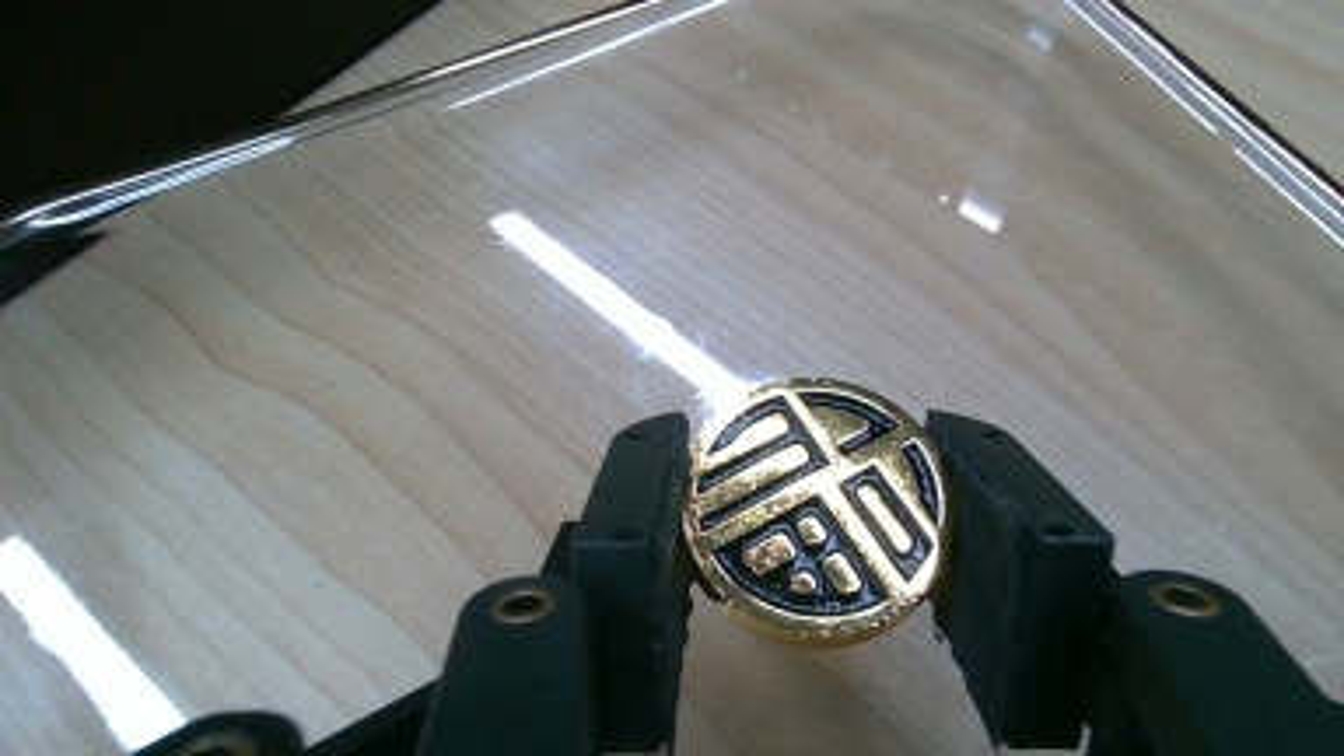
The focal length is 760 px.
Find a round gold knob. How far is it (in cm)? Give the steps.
Location: (817, 505)
Opposite edges: (815, 379), (815, 642)
Size in pixels = 642 − 379 = 263 px
True size ≈ 3.2 cm
Depth = focal length × true size / size in pixels = 760 × 3.2 / 263 = 9.2 cm
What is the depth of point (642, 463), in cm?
8.9
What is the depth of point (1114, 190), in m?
0.174
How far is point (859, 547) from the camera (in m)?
0.088
